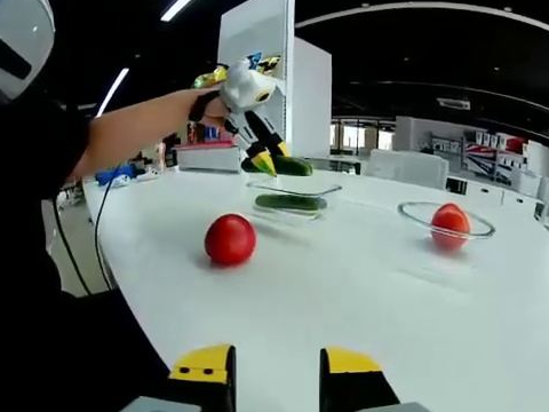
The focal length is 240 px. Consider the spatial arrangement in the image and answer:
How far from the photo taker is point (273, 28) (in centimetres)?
126.8

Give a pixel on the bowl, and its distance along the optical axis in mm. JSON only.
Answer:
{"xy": [447, 222], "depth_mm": 318}

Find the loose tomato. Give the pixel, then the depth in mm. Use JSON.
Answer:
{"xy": [230, 239], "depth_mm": 299}

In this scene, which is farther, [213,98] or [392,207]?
[392,207]

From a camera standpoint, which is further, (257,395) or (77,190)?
(77,190)

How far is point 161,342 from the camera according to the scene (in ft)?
0.552

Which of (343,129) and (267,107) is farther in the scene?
(343,129)

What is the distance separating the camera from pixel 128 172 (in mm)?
1239

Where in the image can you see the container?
[293, 195]

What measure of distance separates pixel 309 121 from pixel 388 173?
2.438 m

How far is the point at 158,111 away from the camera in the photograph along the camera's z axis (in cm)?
36.7

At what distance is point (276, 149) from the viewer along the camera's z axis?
41.5 centimetres

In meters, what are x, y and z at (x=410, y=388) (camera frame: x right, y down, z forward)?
(0.101, 0.133, 0.119)

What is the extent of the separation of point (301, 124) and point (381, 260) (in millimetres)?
3233

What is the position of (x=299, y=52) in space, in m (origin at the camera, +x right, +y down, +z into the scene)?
(0.333, -2.261, 2.985)

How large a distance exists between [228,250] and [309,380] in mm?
191

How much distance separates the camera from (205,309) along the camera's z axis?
0.723ft

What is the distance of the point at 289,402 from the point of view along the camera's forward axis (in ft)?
0.400

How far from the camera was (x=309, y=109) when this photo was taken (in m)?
3.364

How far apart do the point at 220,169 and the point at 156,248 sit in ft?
3.295
